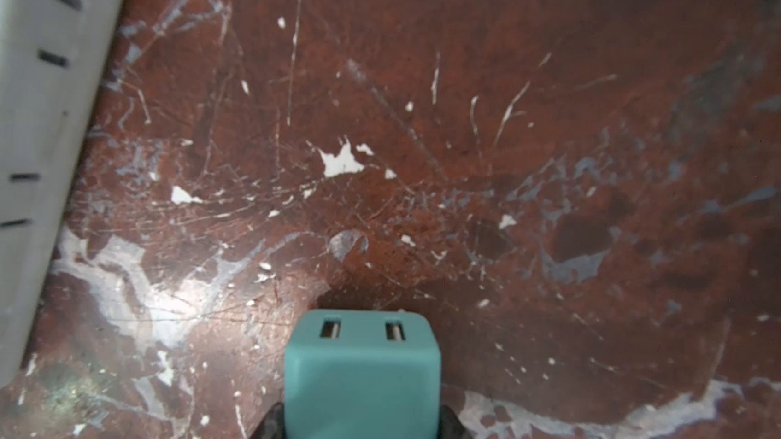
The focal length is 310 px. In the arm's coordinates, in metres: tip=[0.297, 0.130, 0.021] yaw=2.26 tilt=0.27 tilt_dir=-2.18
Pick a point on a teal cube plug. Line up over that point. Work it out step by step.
Teal cube plug: pixel (363, 392)
Going straight down, the gripper lands at: (351, 418)
Error right in the image ~ 0.003 m
Error up in the image ~ 0.017 m
Image right, in the arm's axes = (cos(yaw), sin(yaw)) = (cos(2.26), sin(2.26)) = (-0.636, 0.772)
Image up, in the arm's axes = (-sin(yaw), cos(yaw)) = (-0.772, -0.636)
Move = error right * image right + error up * image up = 0.003 * (-0.636, 0.772) + 0.017 * (-0.772, -0.636) = (-0.015, -0.008) m
New position = tip + move = (0.297, 0.130) + (-0.015, -0.008) = (0.282, 0.122) m
Distance to move = sqrt((-0.015)**2 + (-0.008)**2) = 0.017 m
Lined up already (within 0.02 m)? 0.017 < 0.02, so yes
